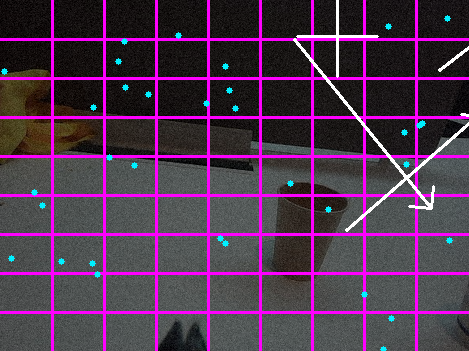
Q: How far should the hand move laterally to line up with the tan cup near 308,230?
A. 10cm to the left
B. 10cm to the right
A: B.
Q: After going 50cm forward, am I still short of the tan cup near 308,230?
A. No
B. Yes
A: A.
